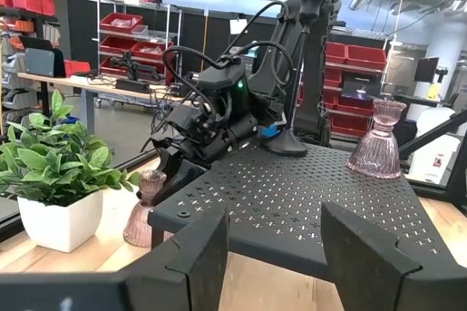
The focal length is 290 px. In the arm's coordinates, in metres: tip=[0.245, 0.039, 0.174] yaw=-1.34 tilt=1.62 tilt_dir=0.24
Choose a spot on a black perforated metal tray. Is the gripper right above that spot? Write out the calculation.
Black perforated metal tray: pixel (272, 187)
Spot straight below the gripper: below the image
Offset right in the image: about 0.019 m
Offset up in the image: about 0.167 m
Image right, in the arm's axes = (cos(yaw), sin(yaw)) = (cos(-1.34), sin(-1.34)) = (0.229, -0.973)
Image up, in the arm's axes = (-sin(yaw), cos(yaw)) = (0.973, 0.229)
Move = offset right * image right + offset up * image up = 0.019 * (0.229, -0.973) + 0.167 * (0.973, 0.229) = (0.167, 0.020) m
Goal = tip + move = (0.245, 0.039) + (0.167, 0.020) = (0.412, 0.059) m
Length of the move = sqrt(0.167^2 + 0.020^2) = 0.168 m
Lined up (within 0.02 m)? 0.168 >= 0.02, so no
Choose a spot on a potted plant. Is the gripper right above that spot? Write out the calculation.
Potted plant: pixel (49, 168)
Spot straight below the gripper: below the image
Offset right in the image: about -0.207 m
Offset up in the image: about 0.182 m
Image right, in the arm's axes = (cos(yaw), sin(yaw)) = (cos(-1.34), sin(-1.34)) = (0.229, -0.973)
Image up, in the arm's axes = (-sin(yaw), cos(yaw)) = (0.973, 0.229)
Move = offset right * image right + offset up * image up = -0.207 * (0.229, -0.973) + 0.182 * (0.973, 0.229) = (0.130, 0.243) m
Goal = tip + move = (0.245, 0.039) + (0.130, 0.243) = (0.375, 0.282) m
Length of the move = sqrt(0.130^2 + 0.243^2) = 0.276 m
Lined up (within 0.02 m)? 0.276 >= 0.02, so no
